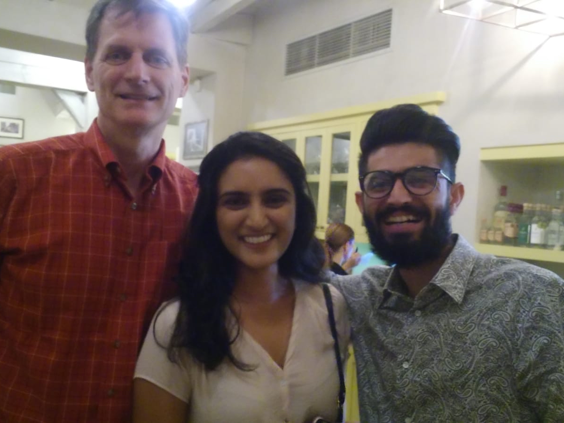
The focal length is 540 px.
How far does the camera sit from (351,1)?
3.36m

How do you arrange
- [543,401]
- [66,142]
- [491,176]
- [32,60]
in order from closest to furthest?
[543,401] → [66,142] → [491,176] → [32,60]

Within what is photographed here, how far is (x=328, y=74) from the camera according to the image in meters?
3.56

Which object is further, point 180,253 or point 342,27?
point 342,27

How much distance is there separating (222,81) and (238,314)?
130 inches

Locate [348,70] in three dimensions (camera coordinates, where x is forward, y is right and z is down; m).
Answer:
(3.39, 0.42, -0.88)

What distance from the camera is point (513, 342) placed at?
1145 mm

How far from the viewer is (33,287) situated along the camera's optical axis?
1213mm

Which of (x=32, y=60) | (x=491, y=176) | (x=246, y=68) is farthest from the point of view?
(x=32, y=60)

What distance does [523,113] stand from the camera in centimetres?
239

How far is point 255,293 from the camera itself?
4.58 feet

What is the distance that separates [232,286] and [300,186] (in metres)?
0.31

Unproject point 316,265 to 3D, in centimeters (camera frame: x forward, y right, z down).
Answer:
(151, 10, 15)

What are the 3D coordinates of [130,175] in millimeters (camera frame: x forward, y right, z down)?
(1338, -377, -91)

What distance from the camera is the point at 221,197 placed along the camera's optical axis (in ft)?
4.39

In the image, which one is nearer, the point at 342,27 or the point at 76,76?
the point at 342,27

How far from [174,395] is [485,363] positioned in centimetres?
68

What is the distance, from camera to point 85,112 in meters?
7.78

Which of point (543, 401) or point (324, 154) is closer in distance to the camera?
point (543, 401)

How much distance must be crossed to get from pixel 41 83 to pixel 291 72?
466 cm

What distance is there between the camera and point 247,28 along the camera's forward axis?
14.2 ft

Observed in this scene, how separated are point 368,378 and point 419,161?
54 cm

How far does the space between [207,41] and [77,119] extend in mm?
4299
